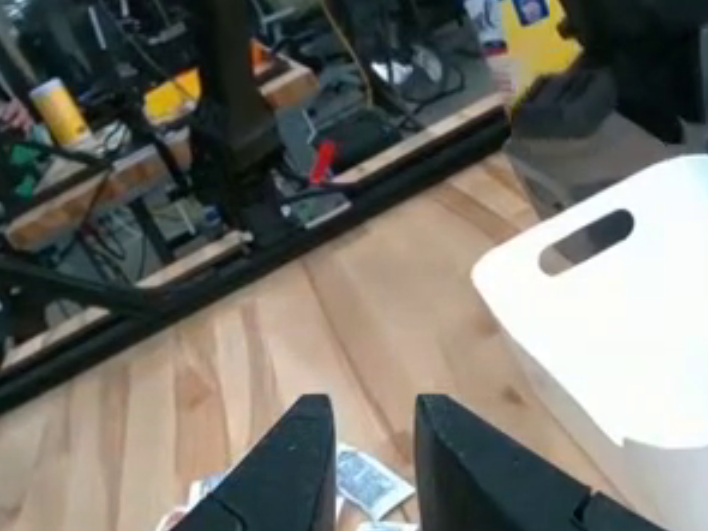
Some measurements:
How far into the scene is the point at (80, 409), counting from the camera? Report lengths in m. 0.698 meters
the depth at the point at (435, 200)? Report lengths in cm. 76.1 centimeters
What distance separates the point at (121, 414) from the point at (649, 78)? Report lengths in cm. 47.2 centimeters
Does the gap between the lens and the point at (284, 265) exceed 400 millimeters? yes
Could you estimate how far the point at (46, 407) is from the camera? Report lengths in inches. 29.2 inches
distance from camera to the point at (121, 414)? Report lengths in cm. 64.9 centimeters
